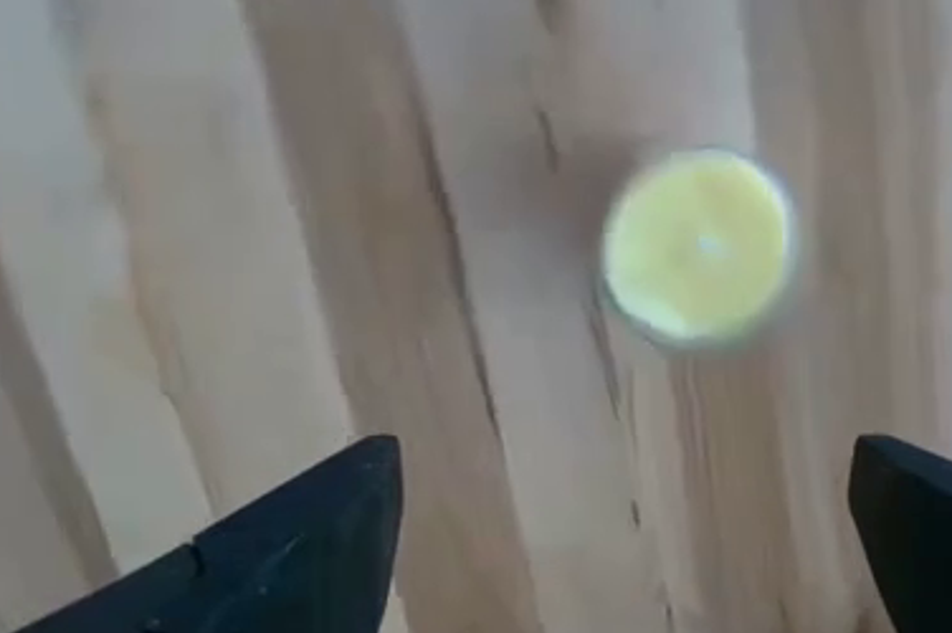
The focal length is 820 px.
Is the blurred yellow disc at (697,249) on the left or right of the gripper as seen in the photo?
Right

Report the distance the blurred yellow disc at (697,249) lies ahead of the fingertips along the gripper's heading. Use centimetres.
10.3 centimetres

